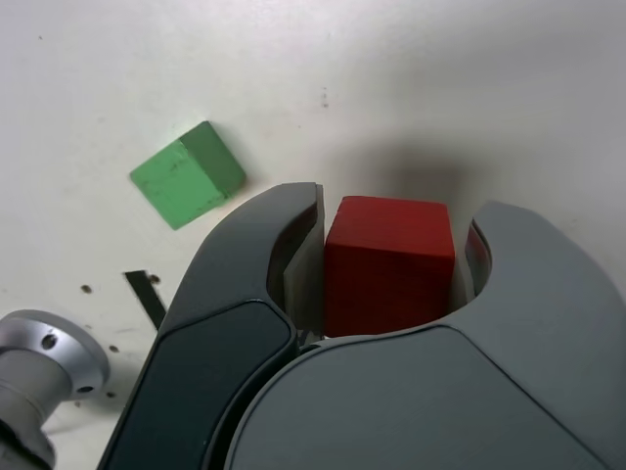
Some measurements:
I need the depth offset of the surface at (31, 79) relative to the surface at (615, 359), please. 17 cm
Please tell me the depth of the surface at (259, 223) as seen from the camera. 10 cm
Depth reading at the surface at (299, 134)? 23 cm
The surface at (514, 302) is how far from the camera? 7 cm
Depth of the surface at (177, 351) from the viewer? 7 cm
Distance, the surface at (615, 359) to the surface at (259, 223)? 7 cm
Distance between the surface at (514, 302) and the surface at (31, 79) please 28 cm
